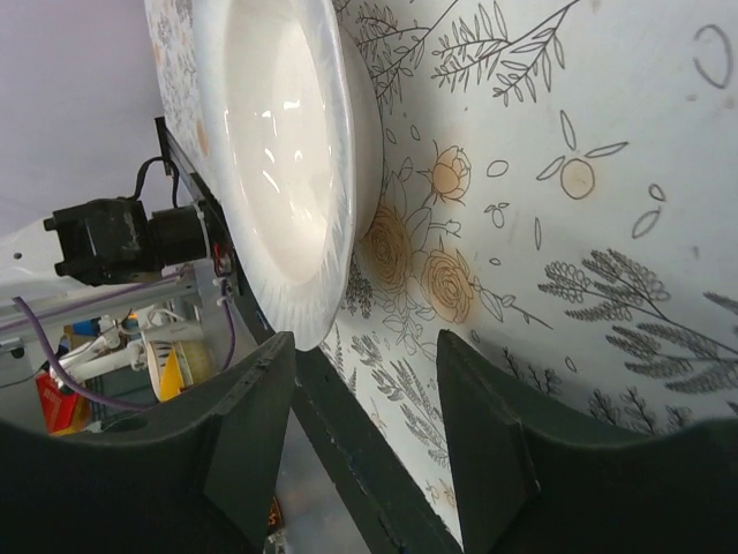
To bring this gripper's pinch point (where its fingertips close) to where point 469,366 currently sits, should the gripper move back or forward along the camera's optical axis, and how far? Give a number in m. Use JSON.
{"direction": "back", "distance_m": 0.041}

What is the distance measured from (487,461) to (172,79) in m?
0.598

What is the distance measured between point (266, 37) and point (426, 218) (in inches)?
4.94

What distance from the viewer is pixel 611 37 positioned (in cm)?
9.0

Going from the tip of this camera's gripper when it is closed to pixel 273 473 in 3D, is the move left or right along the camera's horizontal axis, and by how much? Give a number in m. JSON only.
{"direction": "left", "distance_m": 0.023}

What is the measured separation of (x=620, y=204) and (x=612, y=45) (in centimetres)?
3.2

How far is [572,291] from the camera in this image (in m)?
0.114

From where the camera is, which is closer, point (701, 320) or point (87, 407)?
point (701, 320)

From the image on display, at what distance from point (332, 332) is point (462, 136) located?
16.3cm

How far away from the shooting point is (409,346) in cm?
19.3

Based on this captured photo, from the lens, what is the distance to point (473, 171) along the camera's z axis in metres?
0.134

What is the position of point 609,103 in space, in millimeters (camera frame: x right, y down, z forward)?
(50, -37, 94)

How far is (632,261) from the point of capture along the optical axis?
98 millimetres

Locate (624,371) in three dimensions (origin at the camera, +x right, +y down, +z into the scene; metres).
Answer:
(0.060, 0.021, 0.106)

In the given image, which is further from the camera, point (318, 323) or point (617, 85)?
point (318, 323)

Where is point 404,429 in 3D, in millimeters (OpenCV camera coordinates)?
(17, 71, 218)

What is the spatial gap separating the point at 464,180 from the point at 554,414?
8.0 centimetres

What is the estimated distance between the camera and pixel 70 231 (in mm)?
425

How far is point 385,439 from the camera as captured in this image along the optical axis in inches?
9.45

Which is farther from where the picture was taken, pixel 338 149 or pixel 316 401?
pixel 316 401

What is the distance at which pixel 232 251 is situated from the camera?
0.462m

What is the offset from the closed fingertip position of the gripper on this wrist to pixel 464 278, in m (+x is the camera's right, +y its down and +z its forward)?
(0.033, -0.020, 0.001)

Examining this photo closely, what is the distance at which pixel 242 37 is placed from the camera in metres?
0.212

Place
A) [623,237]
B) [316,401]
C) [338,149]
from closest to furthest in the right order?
1. [623,237]
2. [338,149]
3. [316,401]

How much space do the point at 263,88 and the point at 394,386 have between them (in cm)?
16.5

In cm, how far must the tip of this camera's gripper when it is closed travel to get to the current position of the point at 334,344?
12.5

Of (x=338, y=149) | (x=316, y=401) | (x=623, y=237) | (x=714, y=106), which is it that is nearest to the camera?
(x=714, y=106)
